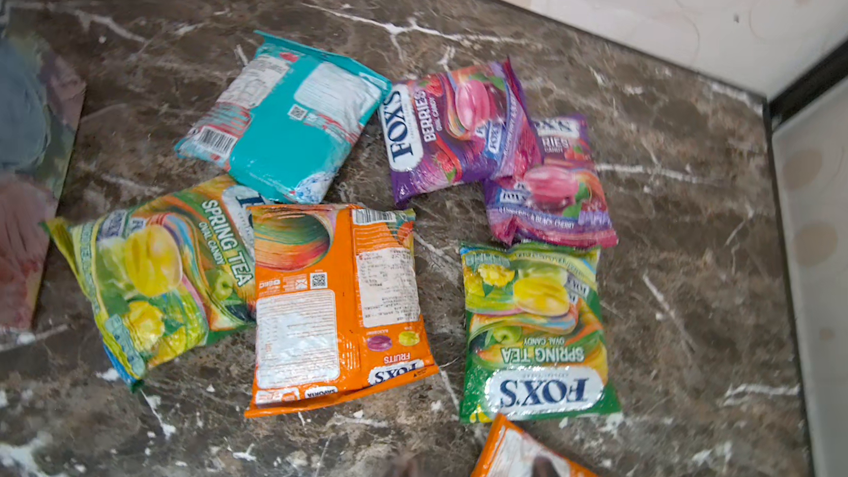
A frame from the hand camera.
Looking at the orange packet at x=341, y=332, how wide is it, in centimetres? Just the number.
11.8
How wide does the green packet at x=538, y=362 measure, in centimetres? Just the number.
12.1
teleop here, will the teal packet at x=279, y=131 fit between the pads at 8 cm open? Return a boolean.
false
